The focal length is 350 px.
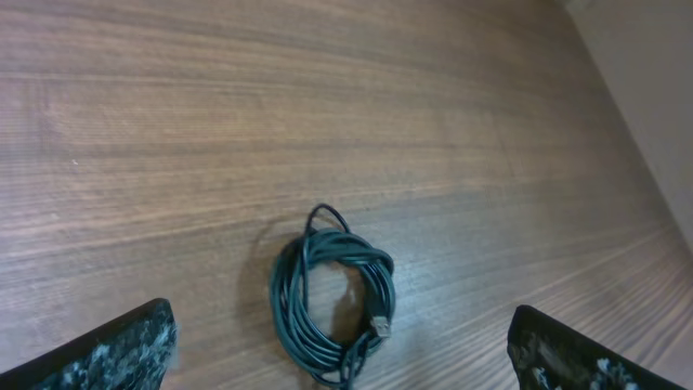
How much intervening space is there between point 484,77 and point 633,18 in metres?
0.466

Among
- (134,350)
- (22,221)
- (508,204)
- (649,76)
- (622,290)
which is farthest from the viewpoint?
(649,76)

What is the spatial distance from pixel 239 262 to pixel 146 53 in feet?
0.525

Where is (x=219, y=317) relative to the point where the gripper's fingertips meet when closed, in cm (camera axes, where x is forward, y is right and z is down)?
(11.5, -7.6, 3.9)

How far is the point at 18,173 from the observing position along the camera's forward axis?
0.184 m

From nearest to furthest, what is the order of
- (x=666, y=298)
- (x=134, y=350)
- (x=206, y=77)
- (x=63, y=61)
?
(x=134, y=350)
(x=63, y=61)
(x=206, y=77)
(x=666, y=298)

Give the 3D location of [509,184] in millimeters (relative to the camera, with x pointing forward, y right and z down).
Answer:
(417, 193, -13)

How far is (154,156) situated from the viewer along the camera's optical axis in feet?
0.730

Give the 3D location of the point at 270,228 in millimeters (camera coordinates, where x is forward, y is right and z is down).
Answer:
(246, -54, 22)

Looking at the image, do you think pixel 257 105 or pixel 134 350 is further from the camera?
pixel 257 105

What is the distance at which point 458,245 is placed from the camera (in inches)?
13.24

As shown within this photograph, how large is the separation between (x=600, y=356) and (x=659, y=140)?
847mm

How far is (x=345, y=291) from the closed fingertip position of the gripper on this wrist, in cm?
16.7

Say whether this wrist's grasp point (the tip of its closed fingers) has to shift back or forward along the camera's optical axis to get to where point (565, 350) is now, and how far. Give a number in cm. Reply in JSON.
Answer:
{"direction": "back", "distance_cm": 2.3}

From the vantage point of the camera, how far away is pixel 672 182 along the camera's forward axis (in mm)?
677

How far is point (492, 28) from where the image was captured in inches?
21.31

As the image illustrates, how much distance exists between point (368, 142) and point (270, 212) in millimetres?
121

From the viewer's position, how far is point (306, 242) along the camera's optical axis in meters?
0.236

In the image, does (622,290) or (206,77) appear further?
(622,290)

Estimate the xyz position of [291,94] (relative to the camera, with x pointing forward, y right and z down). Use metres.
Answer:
(0.296, -0.047, -0.085)

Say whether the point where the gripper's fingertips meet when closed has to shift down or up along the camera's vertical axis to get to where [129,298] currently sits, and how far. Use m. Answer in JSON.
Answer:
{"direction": "down", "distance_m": 0.022}

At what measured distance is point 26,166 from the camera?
187 millimetres

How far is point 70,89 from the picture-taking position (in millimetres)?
211

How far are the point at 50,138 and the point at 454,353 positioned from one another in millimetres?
319

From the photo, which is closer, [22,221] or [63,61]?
[22,221]

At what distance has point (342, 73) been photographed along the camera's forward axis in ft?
1.106

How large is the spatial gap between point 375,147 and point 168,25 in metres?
0.191
